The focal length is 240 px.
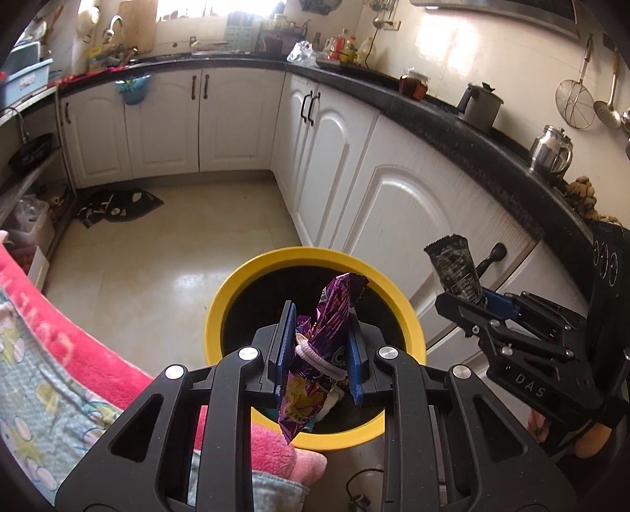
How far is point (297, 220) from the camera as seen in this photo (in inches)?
39.10

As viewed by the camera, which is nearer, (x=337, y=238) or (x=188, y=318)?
(x=337, y=238)

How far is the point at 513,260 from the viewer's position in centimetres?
22.5

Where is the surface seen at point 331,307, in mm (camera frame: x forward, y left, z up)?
(97, -7, -23)

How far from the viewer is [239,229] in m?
1.110

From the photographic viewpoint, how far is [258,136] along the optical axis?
3.878 feet

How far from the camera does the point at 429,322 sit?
37.3 centimetres

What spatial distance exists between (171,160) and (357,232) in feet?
3.657

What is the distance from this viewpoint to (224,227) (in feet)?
3.609

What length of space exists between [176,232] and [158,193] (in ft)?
1.215

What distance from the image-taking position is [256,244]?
1.069 meters

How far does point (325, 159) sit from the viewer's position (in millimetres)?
704

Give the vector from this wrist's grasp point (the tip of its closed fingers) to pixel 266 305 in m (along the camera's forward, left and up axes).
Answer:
(0.227, 0.072, -0.048)

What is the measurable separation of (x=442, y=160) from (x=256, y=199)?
111.8 centimetres

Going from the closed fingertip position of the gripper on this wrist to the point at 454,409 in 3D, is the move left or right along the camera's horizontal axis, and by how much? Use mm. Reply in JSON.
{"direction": "right", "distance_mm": 41}

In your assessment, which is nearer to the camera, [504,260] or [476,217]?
[504,260]

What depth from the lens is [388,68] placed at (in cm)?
107.5

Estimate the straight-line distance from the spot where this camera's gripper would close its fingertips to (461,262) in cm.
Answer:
11.4

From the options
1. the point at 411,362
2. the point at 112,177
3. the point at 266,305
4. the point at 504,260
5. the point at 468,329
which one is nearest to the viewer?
the point at 411,362

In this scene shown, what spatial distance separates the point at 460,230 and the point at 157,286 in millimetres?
966

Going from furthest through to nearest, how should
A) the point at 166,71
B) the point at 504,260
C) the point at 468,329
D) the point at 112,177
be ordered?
the point at 112,177 > the point at 166,71 > the point at 504,260 > the point at 468,329

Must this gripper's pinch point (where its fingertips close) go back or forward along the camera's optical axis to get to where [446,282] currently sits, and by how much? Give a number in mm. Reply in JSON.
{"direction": "forward", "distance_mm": 23}

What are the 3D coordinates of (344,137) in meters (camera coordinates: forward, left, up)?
(0.585, -0.078, 0.296)

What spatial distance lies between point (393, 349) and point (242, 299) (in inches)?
10.10

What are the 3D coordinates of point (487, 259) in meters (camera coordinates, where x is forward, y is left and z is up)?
(0.249, -0.217, -0.011)

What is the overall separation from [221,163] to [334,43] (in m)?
0.983
